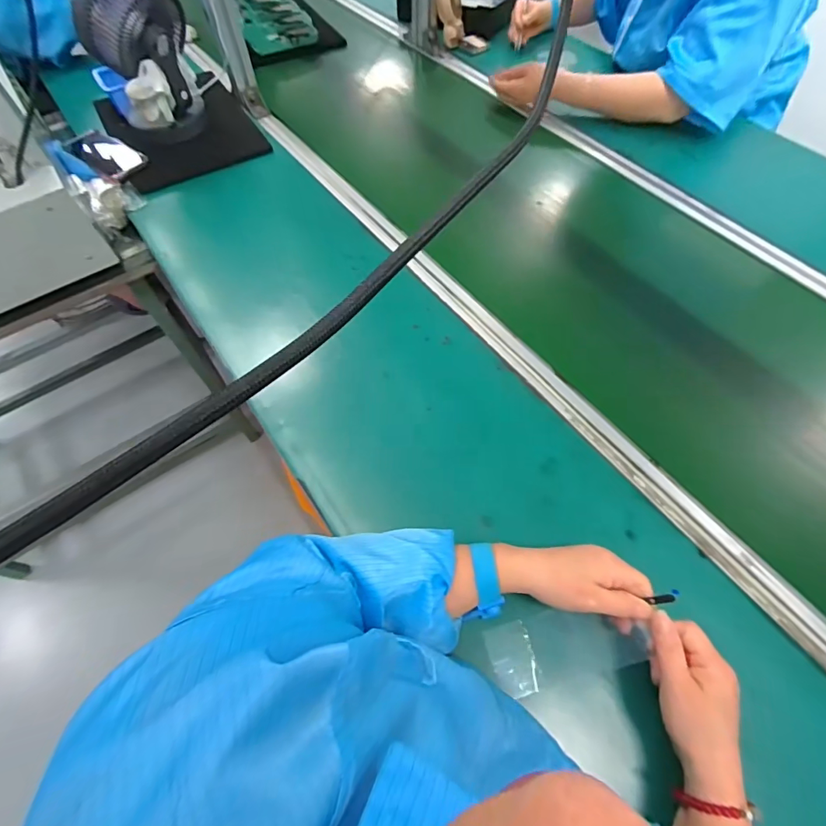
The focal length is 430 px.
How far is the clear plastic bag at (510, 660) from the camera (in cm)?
40.8
